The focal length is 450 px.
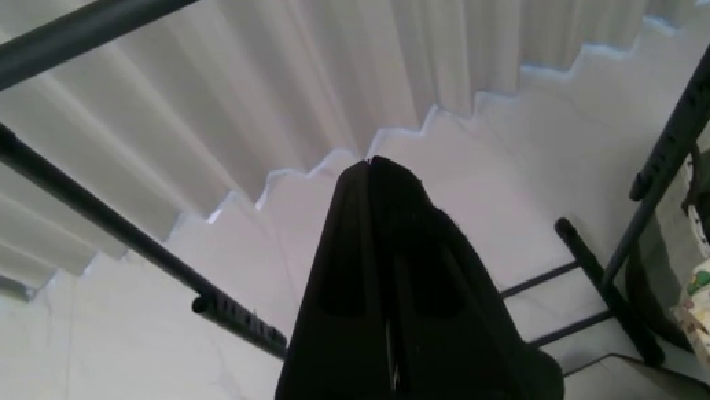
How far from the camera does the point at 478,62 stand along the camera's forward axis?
143.0 centimetres

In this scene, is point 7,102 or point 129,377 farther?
point 129,377

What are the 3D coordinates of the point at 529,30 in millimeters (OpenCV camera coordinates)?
(551, -535, 1413)

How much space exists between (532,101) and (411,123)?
0.412m

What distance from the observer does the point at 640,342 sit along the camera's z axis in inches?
42.64

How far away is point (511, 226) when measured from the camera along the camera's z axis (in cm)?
132.0

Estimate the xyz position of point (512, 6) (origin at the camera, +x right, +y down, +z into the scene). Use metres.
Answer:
(0.447, -0.549, 1.261)

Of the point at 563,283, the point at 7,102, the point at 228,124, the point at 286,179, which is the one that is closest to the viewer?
the point at 7,102

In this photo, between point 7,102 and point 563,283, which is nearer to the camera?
point 7,102

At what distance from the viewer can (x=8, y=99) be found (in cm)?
99.5

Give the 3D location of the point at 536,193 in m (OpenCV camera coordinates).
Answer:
(0.542, -0.021, 1.355)

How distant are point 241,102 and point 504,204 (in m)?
0.845

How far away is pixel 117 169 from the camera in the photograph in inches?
51.33

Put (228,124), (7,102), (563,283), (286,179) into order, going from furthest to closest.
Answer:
1. (286,179)
2. (228,124)
3. (563,283)
4. (7,102)

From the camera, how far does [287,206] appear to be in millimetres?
1534

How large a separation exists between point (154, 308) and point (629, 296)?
1387 mm

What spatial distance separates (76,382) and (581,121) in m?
1.817

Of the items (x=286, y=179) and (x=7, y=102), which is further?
(x=286, y=179)

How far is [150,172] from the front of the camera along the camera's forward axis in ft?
4.353

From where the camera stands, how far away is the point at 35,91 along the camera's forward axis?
1.025 m

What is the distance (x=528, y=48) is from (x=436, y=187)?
569 mm

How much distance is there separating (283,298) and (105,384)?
62.3cm

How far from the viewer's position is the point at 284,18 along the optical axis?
1113 mm
